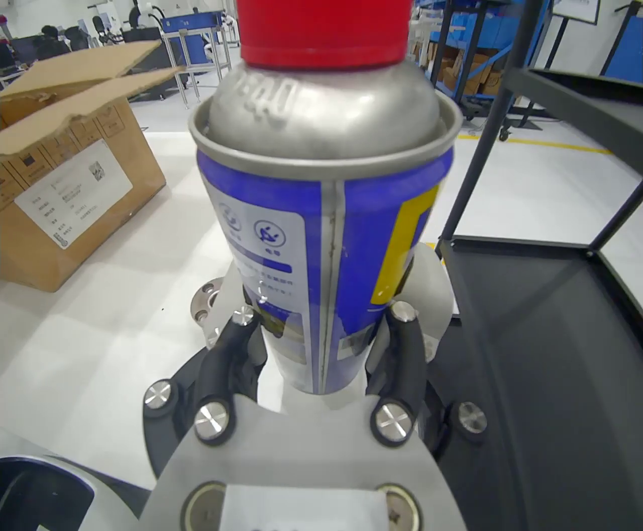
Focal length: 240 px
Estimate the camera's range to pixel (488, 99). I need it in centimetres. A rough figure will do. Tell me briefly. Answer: Depth: 231 centimetres.
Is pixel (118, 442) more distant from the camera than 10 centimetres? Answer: yes
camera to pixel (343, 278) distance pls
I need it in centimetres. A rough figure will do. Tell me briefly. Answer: 6 centimetres from the camera.
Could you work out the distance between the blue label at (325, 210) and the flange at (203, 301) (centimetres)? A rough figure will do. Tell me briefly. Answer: Around 21 centimetres, point to point.
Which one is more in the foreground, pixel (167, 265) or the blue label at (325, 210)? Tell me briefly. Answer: It's the blue label at (325, 210).
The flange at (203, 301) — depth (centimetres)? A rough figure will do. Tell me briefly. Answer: Maybe 22 centimetres.
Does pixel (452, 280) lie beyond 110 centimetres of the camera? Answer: no
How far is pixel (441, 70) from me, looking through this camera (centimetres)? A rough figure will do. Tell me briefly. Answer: I'd estimate 251 centimetres.
